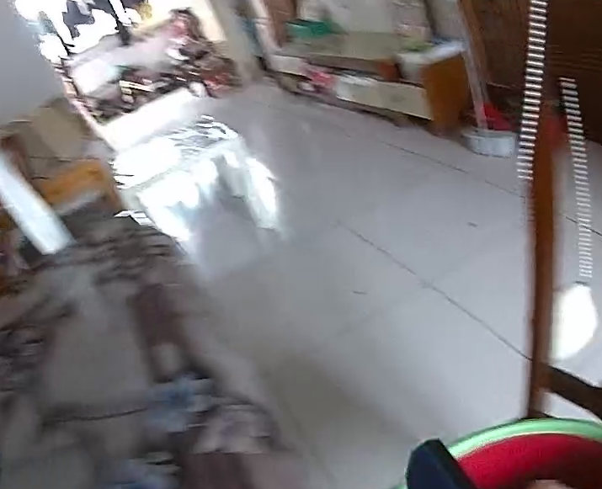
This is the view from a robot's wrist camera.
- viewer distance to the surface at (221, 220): 2.48 meters.
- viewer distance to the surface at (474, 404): 1.18 meters.
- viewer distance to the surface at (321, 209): 2.25 meters.
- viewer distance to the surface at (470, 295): 1.50 meters.
